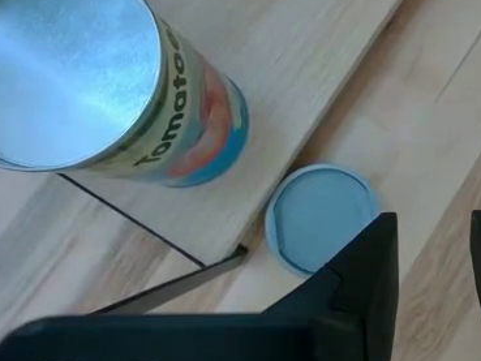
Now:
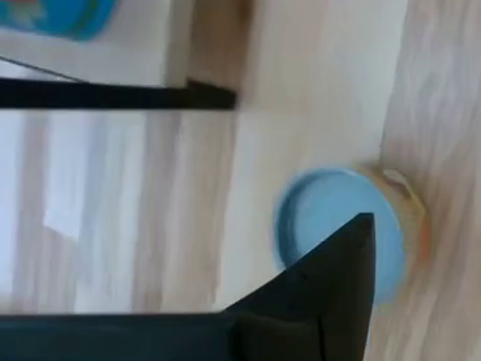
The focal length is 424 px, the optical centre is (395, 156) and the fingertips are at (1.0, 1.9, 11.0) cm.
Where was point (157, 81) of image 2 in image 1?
[224, 254]
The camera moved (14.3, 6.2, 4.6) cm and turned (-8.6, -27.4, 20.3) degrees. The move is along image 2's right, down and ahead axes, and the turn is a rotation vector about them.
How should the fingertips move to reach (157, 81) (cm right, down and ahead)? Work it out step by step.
Match in image 1: (224, 254)
Lens distortion: small
Without the rotation = (224, 254) rotated by (8.6, 27.4, -20.3) degrees = (463, 200)
Shift in x = 463 - 157 = 306 px
Pixels from centre = 463 - 395 = 68 px
Depth = (focal length * move right - pixels from centre * move ahead) / shift = (424 * 14.3 - 68 * 4.6) / 306 = (6063.2 - 312.8) / 306 = 5750.4 / 306 = 18.8 cm
Right of the camera ~ -10.7 cm
Down from the camera ~ -3.4 cm
From the fingertips = (right, down, depth) - fingertips = (-10.7, -3.4, 18.8) - (1.0, 1.9, 11.0) = (-11.7, -5.3, 7.8) cm
Between the fingers? no
